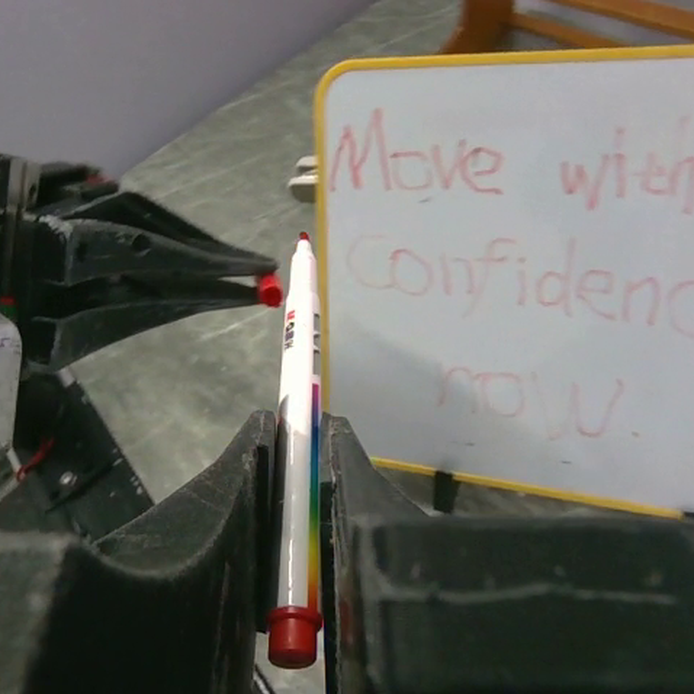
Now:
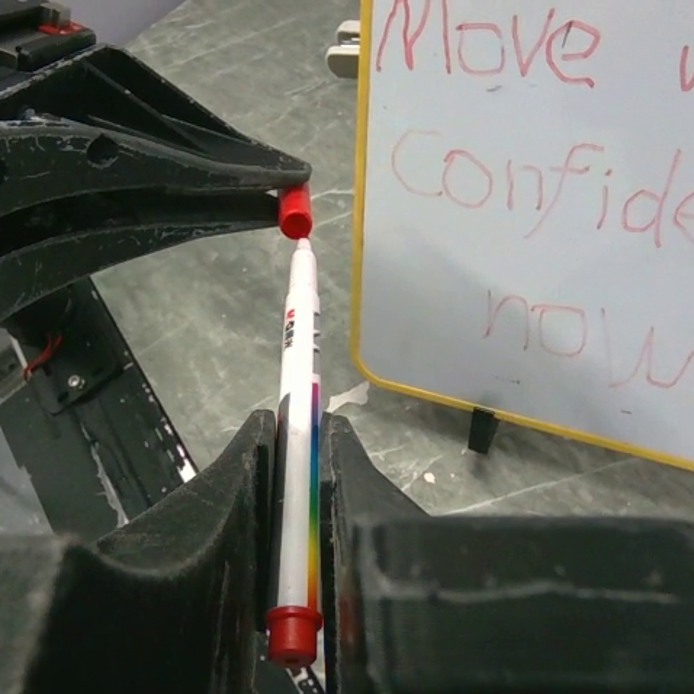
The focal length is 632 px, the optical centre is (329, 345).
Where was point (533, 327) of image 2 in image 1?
[478, 393]
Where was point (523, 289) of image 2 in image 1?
[466, 361]
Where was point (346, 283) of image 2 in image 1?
hidden
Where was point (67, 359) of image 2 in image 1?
[58, 460]
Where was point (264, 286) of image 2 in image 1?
[242, 382]
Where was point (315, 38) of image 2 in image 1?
[278, 172]
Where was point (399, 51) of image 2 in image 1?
[349, 175]
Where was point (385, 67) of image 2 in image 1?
[338, 188]
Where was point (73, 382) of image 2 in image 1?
[65, 479]
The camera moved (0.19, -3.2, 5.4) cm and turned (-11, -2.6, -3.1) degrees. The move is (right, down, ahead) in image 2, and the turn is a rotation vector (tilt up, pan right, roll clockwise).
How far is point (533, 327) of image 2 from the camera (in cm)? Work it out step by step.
In image 1: (478, 393)
Lens distortion: small
Corrected for the turn = (478, 393) rotated by (11, 2.6, 3.1) degrees = (510, 280)
Shift in y = 280 − 327 = -47 px
Pixels from centre = 280 − 345 = -65 px
Depth = (focal length × move down − pixels from centre × move ahead) ÷ shift = (632 × (-3.2) − (-65) × 5.4) ÷ (-47) = (-2022.4 − (-351)) ÷ (-47) = -1671.4 ÷ (-47) = 35.6 cm
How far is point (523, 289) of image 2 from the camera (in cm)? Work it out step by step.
In image 1: (466, 361)
Lens distortion: small
Corrected for the turn = (466, 361) rotated by (11, 2.6, 3.1) degrees = (501, 247)
Shift in y = 247 − 289 = -42 px
Pixels from centre = 247 − 345 = -98 px
Depth = (focal length × move down − pixels from centre × move ahead) ÷ shift = (632 × (-3.2) − (-98) × 5.4) ÷ (-42) = (-2022.4 − (-529.2)) ÷ (-42) = -1493.2 ÷ (-42) = 35.6 cm
